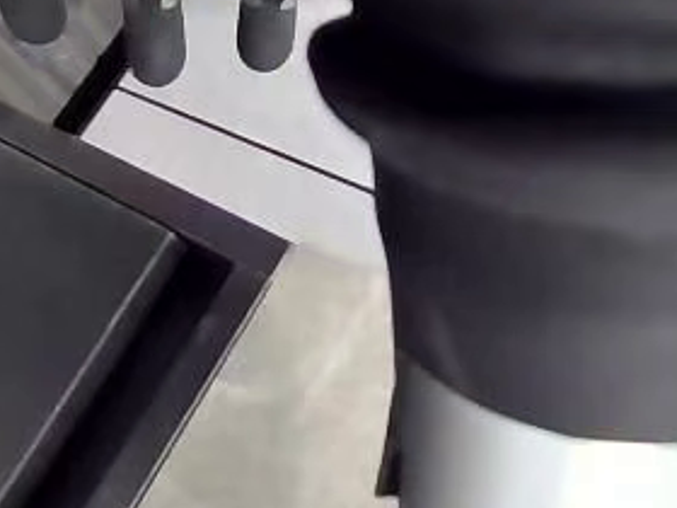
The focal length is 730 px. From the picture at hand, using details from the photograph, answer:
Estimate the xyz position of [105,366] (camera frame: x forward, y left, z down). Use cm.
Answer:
(23.8, 7.6, 3.7)

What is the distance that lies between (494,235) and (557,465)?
0.017 metres

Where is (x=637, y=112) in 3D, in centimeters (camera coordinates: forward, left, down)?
(4.2, -1.6, -0.8)

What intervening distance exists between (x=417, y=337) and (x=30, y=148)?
0.866 ft

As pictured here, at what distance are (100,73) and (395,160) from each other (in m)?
0.913

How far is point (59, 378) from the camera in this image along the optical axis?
0.788 feet

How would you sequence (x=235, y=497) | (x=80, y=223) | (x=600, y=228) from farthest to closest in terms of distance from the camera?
1. (x=80, y=223)
2. (x=235, y=497)
3. (x=600, y=228)

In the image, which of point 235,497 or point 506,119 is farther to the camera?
point 235,497

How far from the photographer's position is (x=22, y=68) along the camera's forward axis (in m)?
0.813

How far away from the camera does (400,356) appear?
0.193 ft

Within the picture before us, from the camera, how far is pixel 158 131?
82.8cm

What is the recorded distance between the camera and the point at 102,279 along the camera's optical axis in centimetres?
24.9

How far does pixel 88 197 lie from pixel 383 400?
0.131 meters

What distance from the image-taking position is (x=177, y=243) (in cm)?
24.7

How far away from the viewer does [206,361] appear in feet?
0.753

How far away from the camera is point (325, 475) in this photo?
21.0 cm

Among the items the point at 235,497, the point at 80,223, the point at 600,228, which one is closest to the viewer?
the point at 600,228

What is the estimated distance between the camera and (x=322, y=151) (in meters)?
0.766

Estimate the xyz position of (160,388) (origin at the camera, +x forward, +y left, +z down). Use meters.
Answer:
(0.230, 0.056, 0.042)

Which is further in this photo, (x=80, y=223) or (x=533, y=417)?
(x=80, y=223)

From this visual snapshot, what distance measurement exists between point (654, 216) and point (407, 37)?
18mm

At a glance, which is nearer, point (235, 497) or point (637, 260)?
point (637, 260)
